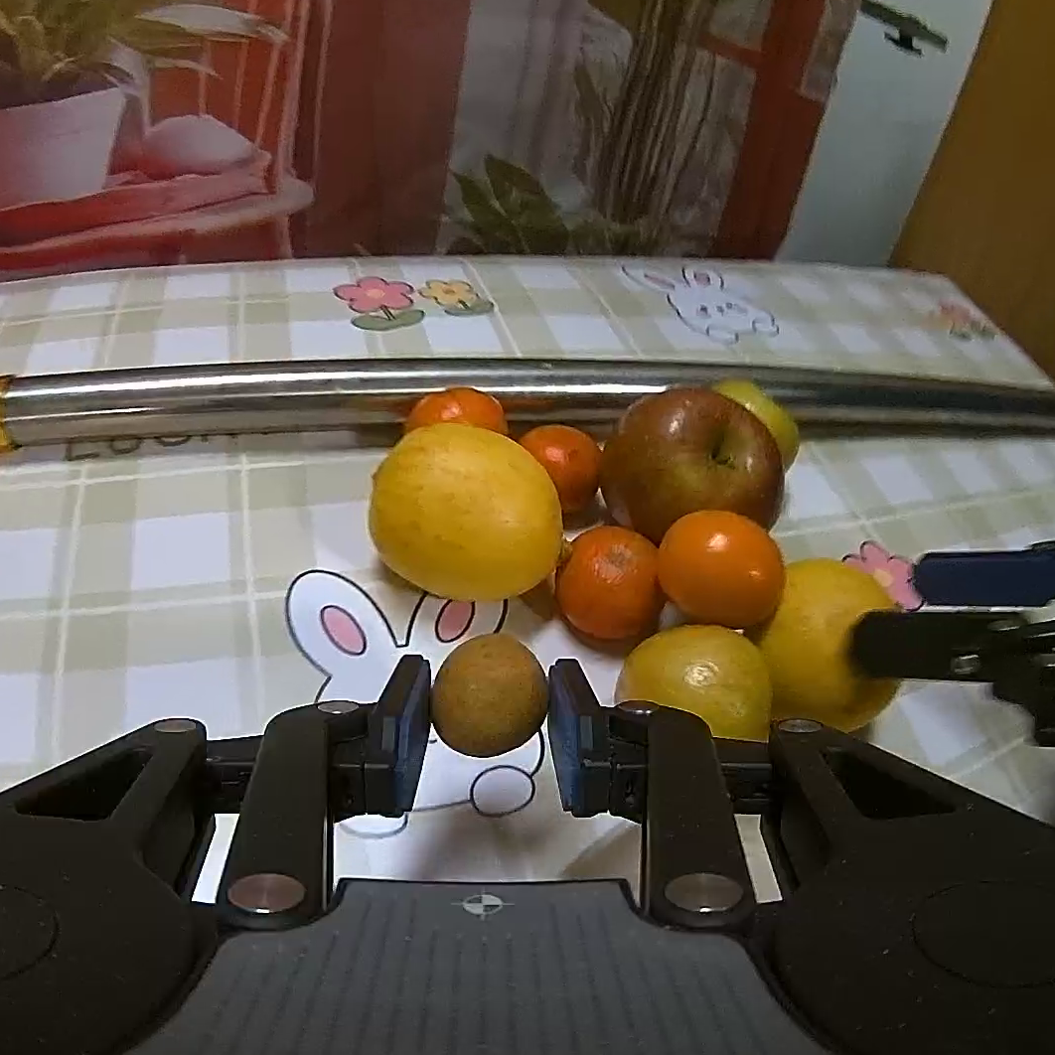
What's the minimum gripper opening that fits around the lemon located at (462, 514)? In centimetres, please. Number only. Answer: 6.0
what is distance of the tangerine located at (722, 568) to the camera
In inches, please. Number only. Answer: 8.2
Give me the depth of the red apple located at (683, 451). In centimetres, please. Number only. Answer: 23.7
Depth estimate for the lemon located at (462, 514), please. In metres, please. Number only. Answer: 0.219
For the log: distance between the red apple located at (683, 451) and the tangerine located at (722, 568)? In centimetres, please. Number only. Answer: 4.6
